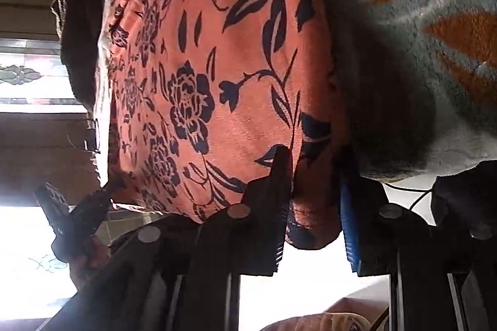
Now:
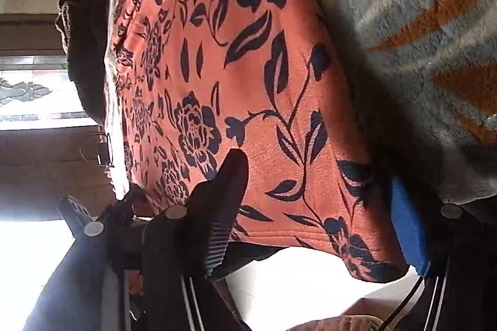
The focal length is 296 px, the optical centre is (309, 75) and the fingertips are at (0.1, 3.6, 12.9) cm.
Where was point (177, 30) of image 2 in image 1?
[177, 3]
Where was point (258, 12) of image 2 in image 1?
out of view
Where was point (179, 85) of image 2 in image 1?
[175, 57]
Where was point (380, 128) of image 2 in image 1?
[370, 81]
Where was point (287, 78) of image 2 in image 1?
[284, 36]
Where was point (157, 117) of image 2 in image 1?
[150, 93]
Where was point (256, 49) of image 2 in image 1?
[256, 11]
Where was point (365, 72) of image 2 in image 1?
[359, 26]
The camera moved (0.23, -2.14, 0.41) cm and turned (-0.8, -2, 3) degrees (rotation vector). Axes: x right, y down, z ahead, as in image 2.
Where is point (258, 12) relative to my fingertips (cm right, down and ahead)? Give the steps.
Same point in image 1: out of view, so can't triangulate
Depth: about 14.5 cm
Right of the camera: about -2.6 cm
Down from the camera: about -3.2 cm
From the fingertips = (right, down, depth) - fingertips = (-2.6, -3.2, 14.5) - (0.1, 3.6, 12.9) = (-2.7, -6.8, 1.6) cm
Between the fingers? no
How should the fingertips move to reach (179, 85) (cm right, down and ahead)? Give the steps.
Same point in image 1: (175, 57)
Lens distortion: too large to triangulate
Depth: about 22.7 cm
Right of the camera: about -10.8 cm
Down from the camera: about 0.8 cm
From the fingertips = (right, down, depth) - fingertips = (-10.8, 0.8, 22.7) - (0.1, 3.6, 12.9) = (-10.9, -2.8, 9.8) cm
Between the fingers? no
